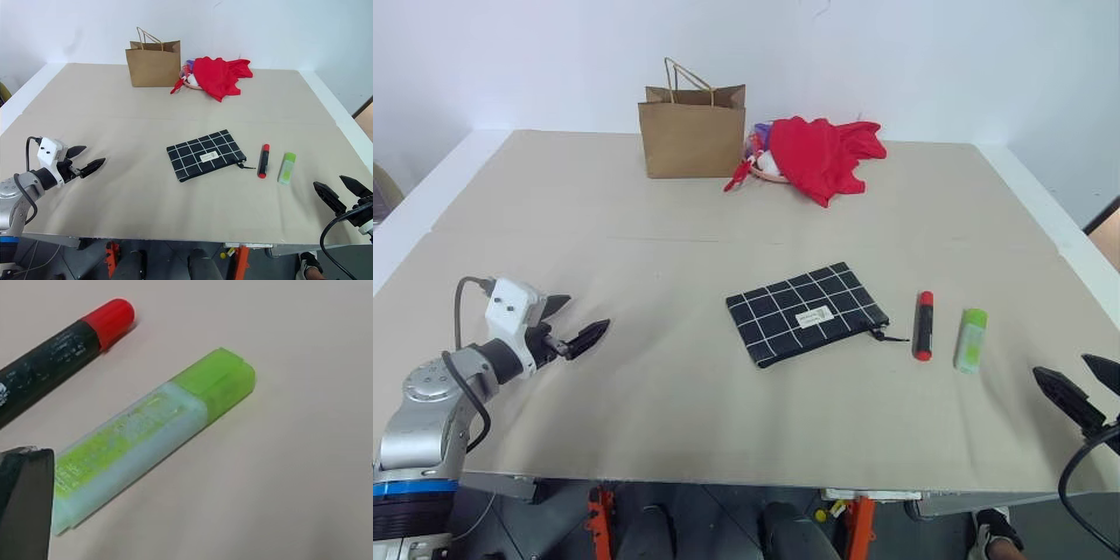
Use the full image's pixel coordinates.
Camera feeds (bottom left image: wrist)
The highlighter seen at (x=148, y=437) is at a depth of 181 millimeters.
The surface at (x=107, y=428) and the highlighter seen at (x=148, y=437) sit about 16 millimeters from each other.
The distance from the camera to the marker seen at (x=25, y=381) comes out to 204 millimeters.
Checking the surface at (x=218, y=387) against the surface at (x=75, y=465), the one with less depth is the surface at (x=75, y=465).
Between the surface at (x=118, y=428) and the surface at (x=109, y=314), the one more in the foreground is the surface at (x=118, y=428).
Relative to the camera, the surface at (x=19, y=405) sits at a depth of 202 millimeters.
